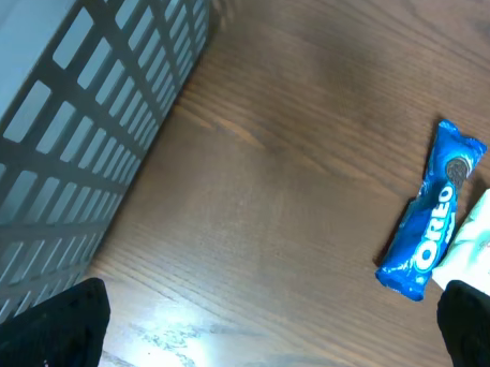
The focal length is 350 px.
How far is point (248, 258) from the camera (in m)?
0.365
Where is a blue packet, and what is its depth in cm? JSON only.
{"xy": [427, 224], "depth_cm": 34.4}
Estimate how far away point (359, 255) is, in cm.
37.5
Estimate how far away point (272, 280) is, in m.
0.364
